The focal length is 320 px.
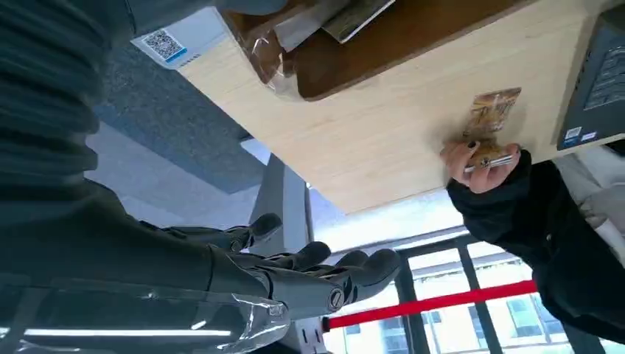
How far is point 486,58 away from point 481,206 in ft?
0.977

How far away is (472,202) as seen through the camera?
1.745ft

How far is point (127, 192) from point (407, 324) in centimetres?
275.4

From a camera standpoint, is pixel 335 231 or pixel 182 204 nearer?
pixel 182 204

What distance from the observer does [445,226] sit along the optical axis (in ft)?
9.918

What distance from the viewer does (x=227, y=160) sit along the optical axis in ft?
5.679

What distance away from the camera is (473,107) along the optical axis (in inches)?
15.41

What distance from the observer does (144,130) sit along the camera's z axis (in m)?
1.452

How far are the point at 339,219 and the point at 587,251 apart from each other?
6.928 ft

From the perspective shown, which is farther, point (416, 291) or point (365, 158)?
point (416, 291)

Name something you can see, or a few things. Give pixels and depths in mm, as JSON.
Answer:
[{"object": "card", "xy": [489, 119], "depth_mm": 416}]

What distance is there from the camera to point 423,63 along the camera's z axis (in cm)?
31.9

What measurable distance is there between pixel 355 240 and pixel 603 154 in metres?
2.633

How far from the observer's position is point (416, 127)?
41.6 cm

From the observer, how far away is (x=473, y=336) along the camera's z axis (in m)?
2.978

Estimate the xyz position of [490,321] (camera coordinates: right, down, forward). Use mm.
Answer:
(1647, 1314, 2932)

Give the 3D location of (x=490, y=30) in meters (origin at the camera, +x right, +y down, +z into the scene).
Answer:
(0.164, -0.138, 0.292)

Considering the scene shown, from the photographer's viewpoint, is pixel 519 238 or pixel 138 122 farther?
pixel 138 122
